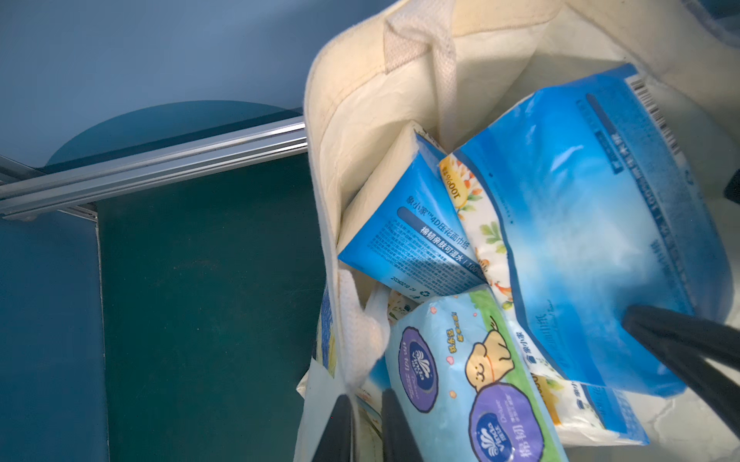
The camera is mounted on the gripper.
Q: Does the cartoon dog @ <473, 380> lie closer than 1 inch to the tips of the claw?
A: no
